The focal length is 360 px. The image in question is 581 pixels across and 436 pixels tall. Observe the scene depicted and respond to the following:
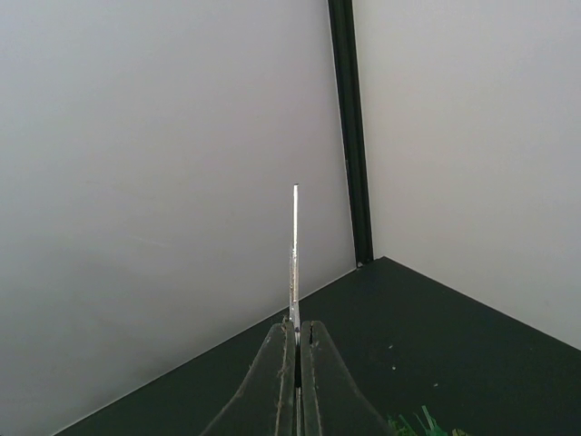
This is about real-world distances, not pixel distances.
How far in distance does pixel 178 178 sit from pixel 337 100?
1.078ft

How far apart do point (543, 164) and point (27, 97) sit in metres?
0.635

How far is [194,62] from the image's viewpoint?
514 millimetres

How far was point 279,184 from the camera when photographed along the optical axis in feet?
2.122

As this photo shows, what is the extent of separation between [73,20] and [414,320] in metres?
0.641

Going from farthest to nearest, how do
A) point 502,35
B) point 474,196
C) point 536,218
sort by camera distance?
point 474,196, point 536,218, point 502,35

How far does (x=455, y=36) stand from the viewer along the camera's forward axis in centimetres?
46.9

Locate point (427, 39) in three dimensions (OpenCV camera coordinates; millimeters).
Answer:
(201, -258, 505)

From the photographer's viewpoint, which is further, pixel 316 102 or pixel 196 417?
pixel 316 102

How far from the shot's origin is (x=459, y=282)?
618 millimetres

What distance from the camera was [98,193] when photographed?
494 millimetres

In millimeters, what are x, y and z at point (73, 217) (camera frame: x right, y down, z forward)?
(-293, -2, 485)

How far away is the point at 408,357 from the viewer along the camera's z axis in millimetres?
517

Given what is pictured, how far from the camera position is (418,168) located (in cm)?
60.4

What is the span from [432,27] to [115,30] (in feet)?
1.400

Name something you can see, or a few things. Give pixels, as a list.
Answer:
- star [295, 254]

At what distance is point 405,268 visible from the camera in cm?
71.5

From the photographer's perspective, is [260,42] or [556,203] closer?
[556,203]
